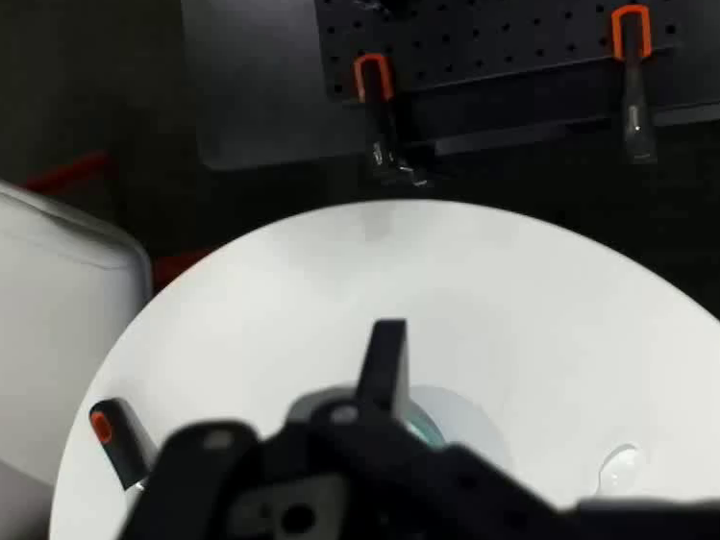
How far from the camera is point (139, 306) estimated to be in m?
1.297

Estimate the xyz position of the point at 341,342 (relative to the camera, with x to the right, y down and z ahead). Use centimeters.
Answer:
(-1.7, 7.4, 73.2)

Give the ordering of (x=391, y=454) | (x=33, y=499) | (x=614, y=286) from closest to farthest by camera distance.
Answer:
(x=391, y=454) < (x=614, y=286) < (x=33, y=499)

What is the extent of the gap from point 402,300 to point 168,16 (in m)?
1.203

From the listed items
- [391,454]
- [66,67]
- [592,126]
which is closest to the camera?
[391,454]

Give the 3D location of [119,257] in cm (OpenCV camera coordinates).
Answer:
(-39.6, -2.0, 125.6)

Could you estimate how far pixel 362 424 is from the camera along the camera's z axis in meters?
0.114

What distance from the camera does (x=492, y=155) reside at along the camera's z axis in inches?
56.53

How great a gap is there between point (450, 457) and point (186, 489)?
3.6 centimetres

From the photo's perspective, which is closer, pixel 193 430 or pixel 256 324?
pixel 193 430

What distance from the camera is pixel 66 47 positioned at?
174.2 cm

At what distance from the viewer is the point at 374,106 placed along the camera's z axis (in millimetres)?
589

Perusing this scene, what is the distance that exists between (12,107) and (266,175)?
2.208 ft

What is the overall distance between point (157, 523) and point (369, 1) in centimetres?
54.1

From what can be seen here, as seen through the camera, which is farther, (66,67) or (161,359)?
(66,67)

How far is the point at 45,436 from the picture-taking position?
51.79 inches

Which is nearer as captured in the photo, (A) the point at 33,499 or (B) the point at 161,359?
(B) the point at 161,359

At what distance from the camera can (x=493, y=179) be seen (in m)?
1.441

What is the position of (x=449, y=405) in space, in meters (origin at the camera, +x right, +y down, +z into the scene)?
(0.090, 0.135, 0.699)

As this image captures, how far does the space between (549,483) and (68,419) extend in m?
0.918

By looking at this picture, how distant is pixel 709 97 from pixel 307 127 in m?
0.335

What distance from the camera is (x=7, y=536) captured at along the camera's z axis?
1264mm

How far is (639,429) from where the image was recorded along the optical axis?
0.639m
